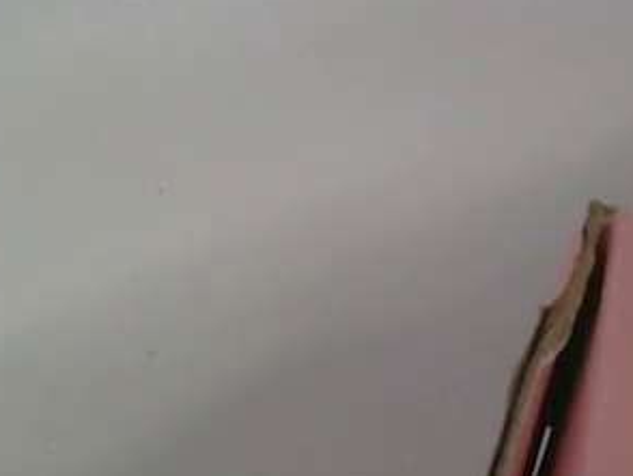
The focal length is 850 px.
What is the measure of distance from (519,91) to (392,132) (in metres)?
0.044

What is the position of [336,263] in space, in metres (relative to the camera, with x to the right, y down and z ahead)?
(0.005, 0.006, 0.209)

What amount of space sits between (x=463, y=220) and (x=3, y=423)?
117 mm

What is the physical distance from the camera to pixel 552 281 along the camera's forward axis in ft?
0.659

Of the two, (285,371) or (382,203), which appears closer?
(285,371)

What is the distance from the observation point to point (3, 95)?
26.3 centimetres

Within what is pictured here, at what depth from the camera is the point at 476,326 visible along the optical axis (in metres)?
0.192

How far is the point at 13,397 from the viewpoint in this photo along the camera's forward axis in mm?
185

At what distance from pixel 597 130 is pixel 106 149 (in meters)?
0.140

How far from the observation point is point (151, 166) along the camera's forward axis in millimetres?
238

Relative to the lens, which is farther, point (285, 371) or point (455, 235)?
point (455, 235)

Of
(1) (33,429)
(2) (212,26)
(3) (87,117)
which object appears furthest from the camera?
(2) (212,26)

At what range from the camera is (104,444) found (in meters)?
0.176

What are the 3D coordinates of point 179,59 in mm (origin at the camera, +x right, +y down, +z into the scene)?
(-42, -56, 275)

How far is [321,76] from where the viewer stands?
26.5cm

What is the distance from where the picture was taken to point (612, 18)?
28.5cm

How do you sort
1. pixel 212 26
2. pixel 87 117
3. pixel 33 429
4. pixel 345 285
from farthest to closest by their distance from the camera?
pixel 212 26, pixel 87 117, pixel 345 285, pixel 33 429

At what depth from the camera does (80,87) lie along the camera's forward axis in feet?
0.871

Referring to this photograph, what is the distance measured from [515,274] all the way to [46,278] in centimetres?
11.3

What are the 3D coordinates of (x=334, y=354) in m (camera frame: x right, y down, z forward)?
(0.004, 0.026, 0.189)

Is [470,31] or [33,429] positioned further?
[470,31]

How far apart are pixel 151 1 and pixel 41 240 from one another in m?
0.116

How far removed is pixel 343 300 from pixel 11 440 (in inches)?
3.01
